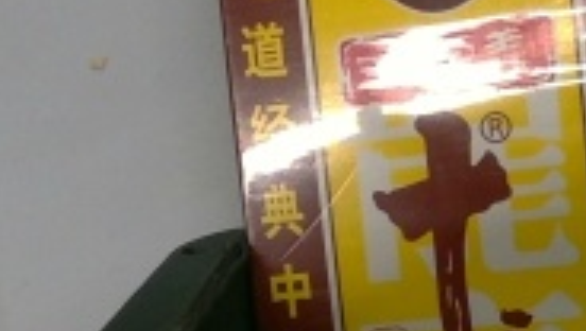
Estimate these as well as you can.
Q: Which is further into the scene, pixel (x=208, y=62) or the flat box near (x=453, y=202)?
A: Pixel (x=208, y=62)
Q: Need depth of pixel (x=265, y=297) from the camera.
A: 3.3 in
Q: Distance of the flat box near (x=453, y=202) relative to pixel (x=211, y=253)?
A: 1.3 in
Q: Work out how far pixel (x=52, y=58) is from the camera's viewpoint.
A: 5.2 in
Q: Please tell me the depth of pixel (x=211, y=253) as seen from the camera.
A: 3.3 in
